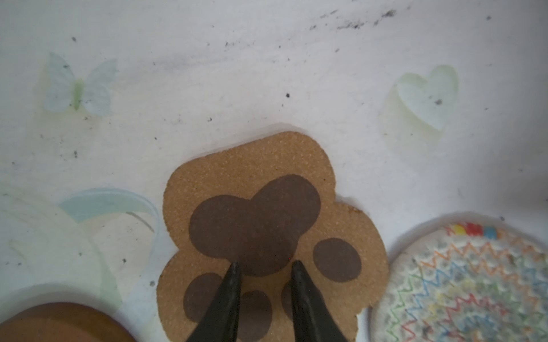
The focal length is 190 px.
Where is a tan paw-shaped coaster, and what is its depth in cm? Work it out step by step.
Location: (252, 209)
Endpoints: (172, 238), (379, 235)
Size in the image = √((379 - 172)² + (238 - 235)²) = 207 px
Real size ≈ 10.6 cm
Distance from the camera = focal length × real size / size in the image = 190 × 10.6 / 207 = 9.7 cm
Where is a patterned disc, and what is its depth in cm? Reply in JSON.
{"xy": [467, 290], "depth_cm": 9.6}
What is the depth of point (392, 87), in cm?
10.6
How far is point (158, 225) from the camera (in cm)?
10.6
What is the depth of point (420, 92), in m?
0.105
